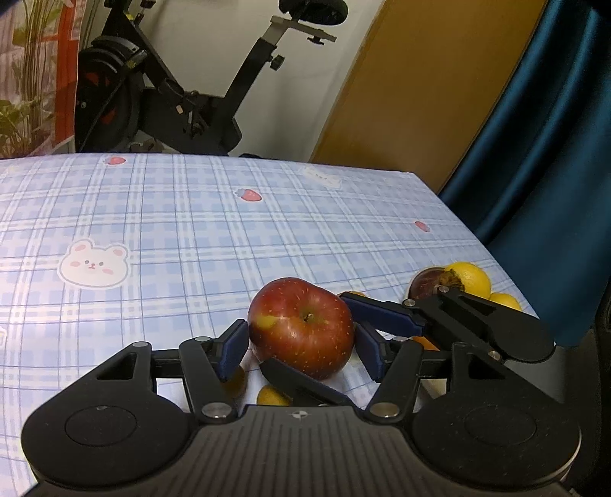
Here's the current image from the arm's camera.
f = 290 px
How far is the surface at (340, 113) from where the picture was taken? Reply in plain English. Estimated at 53.3 centimetres.
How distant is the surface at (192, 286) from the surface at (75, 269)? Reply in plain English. Somewhere around 9.7 centimetres.
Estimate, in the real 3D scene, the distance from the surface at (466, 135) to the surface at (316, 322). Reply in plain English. I get 60.6 centimetres.
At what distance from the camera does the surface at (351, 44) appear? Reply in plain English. 87.6 centimetres from the camera.
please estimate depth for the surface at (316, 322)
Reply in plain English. That's 14.2 centimetres.
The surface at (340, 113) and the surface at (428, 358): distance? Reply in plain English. It's about 55.4 centimetres.
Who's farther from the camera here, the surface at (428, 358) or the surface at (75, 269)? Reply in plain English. The surface at (75, 269) sits farther back.
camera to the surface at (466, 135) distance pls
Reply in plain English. About 51.9 centimetres from the camera.
